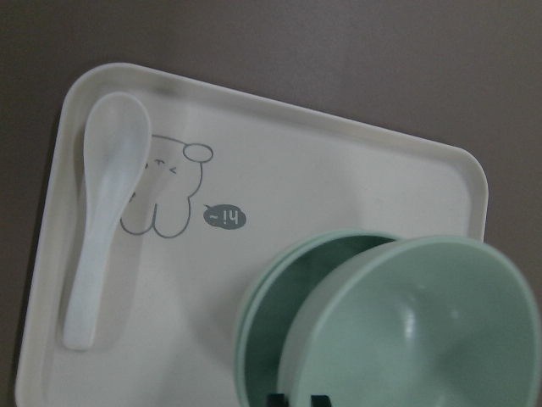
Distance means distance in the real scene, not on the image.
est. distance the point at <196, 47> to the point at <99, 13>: 62 mm
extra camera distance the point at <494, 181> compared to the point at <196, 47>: 76 mm
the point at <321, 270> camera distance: 241 mm
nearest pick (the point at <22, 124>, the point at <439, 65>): the point at <22, 124>
